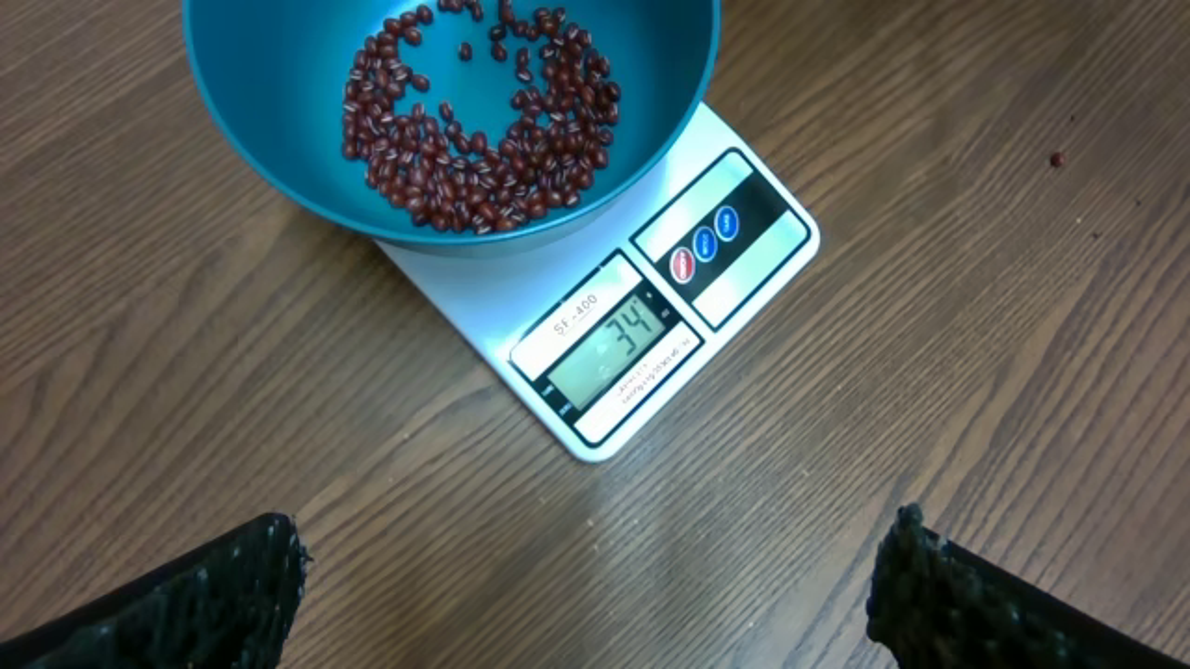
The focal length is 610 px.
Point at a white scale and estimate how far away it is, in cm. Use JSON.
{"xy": [597, 314], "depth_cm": 25.7}
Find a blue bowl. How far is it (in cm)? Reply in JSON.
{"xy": [274, 47], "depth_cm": 21.6}
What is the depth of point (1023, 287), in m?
0.295
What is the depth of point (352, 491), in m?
0.254
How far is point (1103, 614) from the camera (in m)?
0.268
